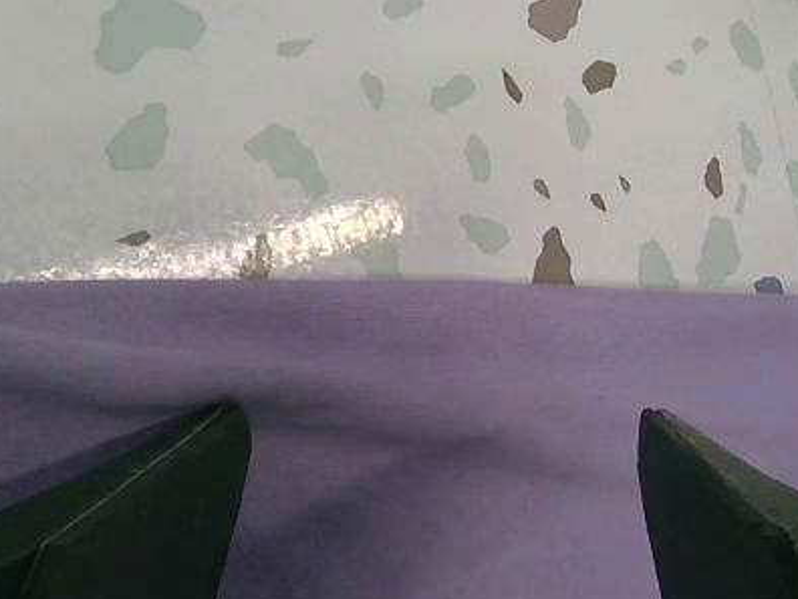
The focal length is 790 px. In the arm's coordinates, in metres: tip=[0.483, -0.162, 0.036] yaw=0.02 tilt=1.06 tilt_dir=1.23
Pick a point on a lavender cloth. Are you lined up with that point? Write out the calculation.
Lavender cloth: pixel (440, 595)
Where the gripper would land if lowered straight down: (394, 420)
Error right in the image ≈ 0.014 m
Error up in the image ≈ -0.038 m
Image right, in the arm's axes = (cos(yaw), sin(yaw)) = (cos(0.02), sin(0.02)) = (1.000, 0.020)
Image up, in the arm's axes = (-sin(yaw), cos(yaw)) = (-0.020, 1.000)
Move = error right × image right + error up × image up = 0.014 × (1.000, 0.020) + (-0.038) × (-0.020, 1.000) = (0.015, -0.038) m
Target = tip + move = (0.483, -0.162) + (0.015, -0.038) = (0.498, -0.200) m
Distance to move = √(0.015² + (-0.038)²) = 0.041 m
Lined up (within 0.02 m)? 0.041 ≥ 0.02, so no
